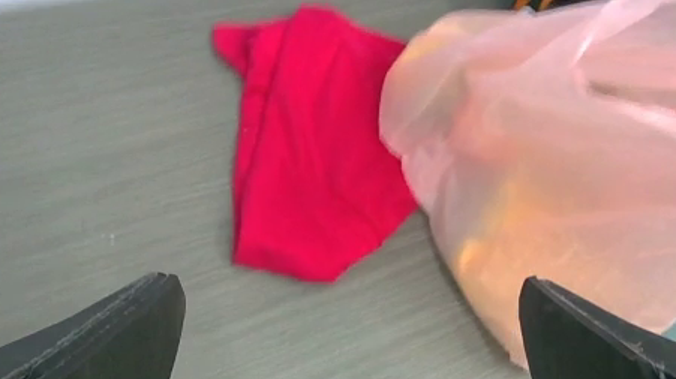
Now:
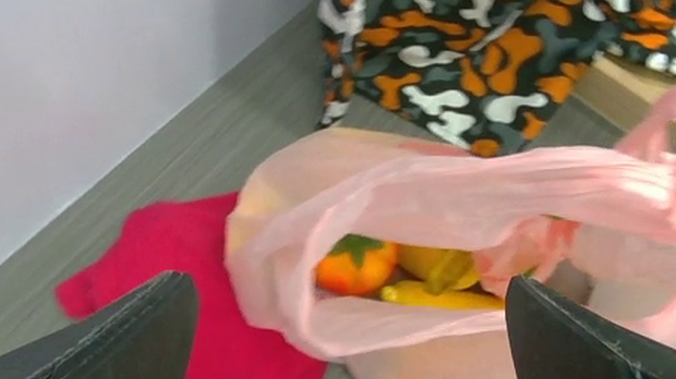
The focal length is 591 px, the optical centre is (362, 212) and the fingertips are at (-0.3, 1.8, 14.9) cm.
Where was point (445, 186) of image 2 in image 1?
out of view
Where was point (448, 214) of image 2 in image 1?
out of view
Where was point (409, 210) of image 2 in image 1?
out of view
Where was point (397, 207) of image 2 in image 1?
[670, 29]
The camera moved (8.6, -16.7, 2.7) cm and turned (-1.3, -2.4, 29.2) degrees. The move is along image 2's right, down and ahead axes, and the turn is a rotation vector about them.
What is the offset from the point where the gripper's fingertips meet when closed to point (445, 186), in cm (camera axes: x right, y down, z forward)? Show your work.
In image 1: out of view, so can't triangulate
Estimated depth ≈ 23.8 cm
Right of the camera = (x - centre x) × depth / focal length = (445 - 362) × 23.8 / 591 = 3.3 cm
Down from the camera = (y - centre y) × depth / focal length = (186 - 212) × 23.8 / 591 = -1.0 cm
Offset = (right, down, depth) - fingertips = (3.3, -1.0, 23.8) - (-0.3, 1.8, 14.9) = (3.6, -2.8, 8.9) cm
Between the fingers? no
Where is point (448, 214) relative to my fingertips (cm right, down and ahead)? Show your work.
In image 1: out of view, so can't triangulate
Estimated depth ≈ 25.1 cm
Right of the camera = (x - centre x) × depth / focal length = (448 - 362) × 25.1 / 591 = 3.7 cm
Down from the camera = (y - centre y) × depth / focal length = (214 - 212) × 25.1 / 591 = 0.1 cm
Offset = (right, down, depth) - fingertips = (3.7, 0.1, 25.1) - (-0.3, 1.8, 14.9) = (4.0, -1.7, 10.2) cm
Between the fingers? no
